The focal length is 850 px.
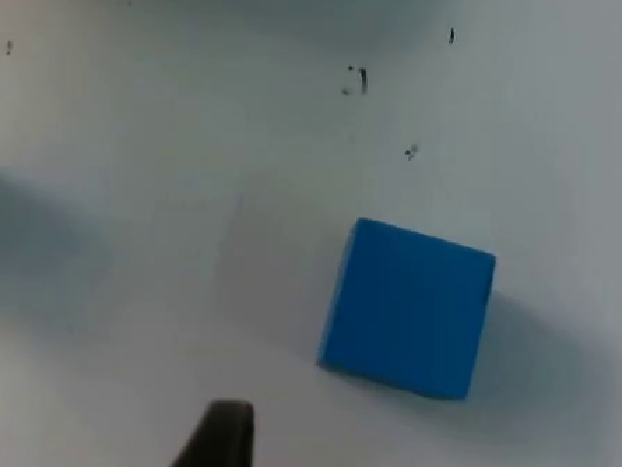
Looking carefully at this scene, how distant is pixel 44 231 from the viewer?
0.333 metres

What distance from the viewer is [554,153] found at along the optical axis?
348mm

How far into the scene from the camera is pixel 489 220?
340 mm

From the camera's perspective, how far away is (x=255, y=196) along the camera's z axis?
339 mm

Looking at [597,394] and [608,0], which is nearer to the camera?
[597,394]

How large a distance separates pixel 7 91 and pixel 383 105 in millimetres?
154

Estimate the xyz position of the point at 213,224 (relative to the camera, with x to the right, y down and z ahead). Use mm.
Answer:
(-39, -4, 336)

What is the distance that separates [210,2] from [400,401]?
0.597 ft

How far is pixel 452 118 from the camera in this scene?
350mm

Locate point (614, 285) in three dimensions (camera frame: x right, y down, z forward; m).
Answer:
(0.117, 0.020, 0.336)

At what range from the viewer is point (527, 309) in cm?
33.3

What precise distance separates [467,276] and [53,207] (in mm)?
164

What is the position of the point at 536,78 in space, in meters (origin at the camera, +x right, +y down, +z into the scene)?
(0.092, -0.064, 0.355)

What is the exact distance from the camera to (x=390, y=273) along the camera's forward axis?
28.5cm

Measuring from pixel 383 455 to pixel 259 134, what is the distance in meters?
0.135

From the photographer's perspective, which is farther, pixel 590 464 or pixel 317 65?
pixel 317 65

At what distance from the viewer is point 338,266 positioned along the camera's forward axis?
0.334m

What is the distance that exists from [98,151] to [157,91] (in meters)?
0.035

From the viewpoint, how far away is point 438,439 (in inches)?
12.59

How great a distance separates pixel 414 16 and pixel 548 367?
0.503 ft

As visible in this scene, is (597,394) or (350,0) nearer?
(597,394)
